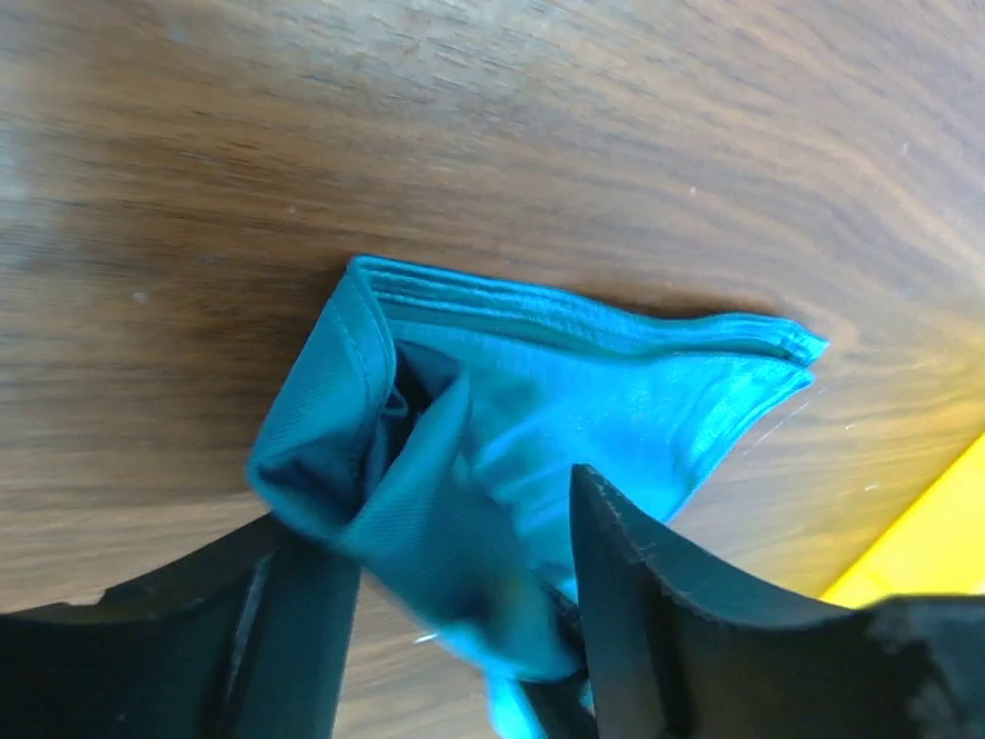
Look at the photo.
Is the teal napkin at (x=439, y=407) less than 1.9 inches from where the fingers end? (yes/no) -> yes
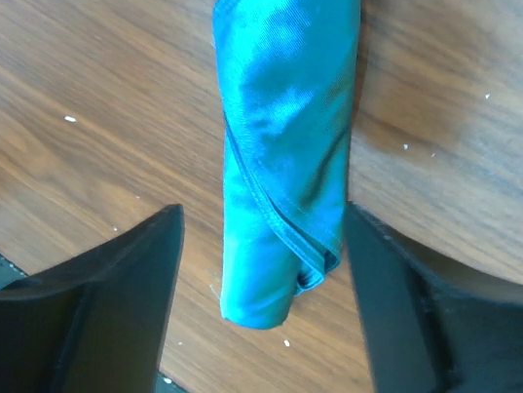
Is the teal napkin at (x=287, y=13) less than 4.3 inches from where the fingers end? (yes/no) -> yes
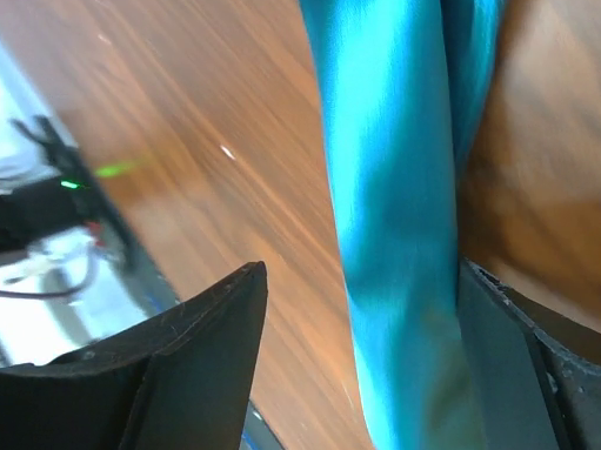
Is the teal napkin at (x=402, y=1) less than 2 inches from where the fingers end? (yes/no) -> no
